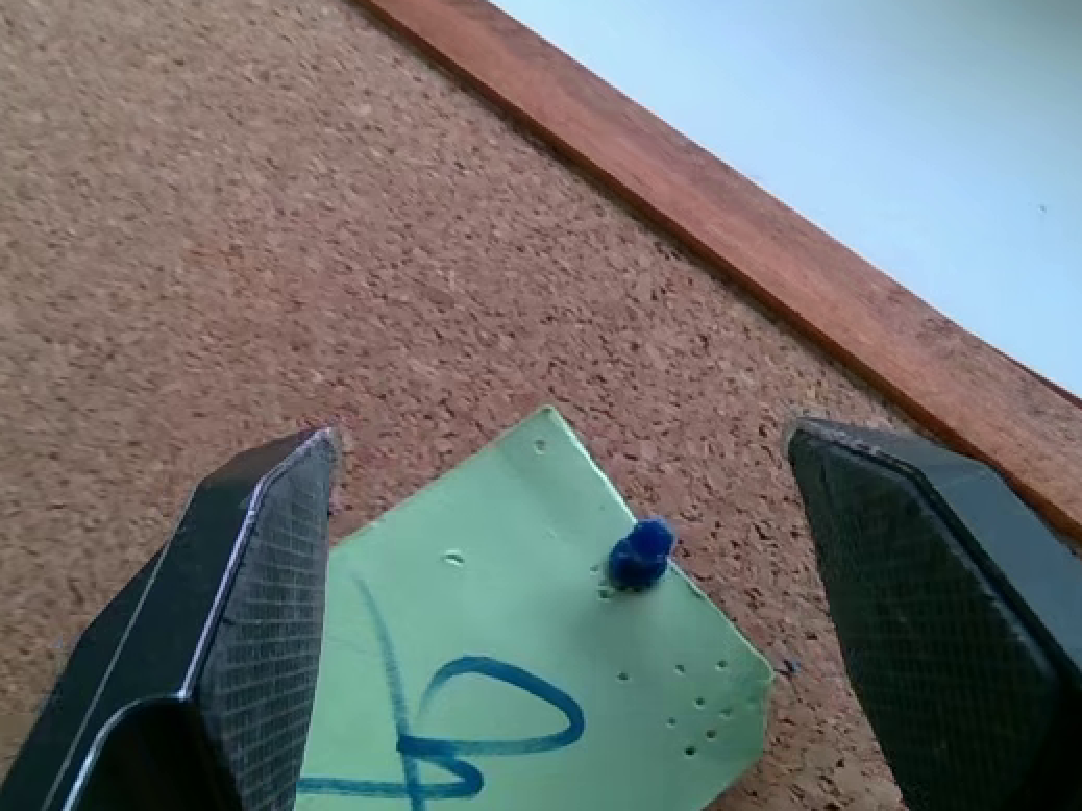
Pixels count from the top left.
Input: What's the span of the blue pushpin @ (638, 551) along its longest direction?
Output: 0.4 inches
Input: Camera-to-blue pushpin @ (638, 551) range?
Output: 4.2 inches
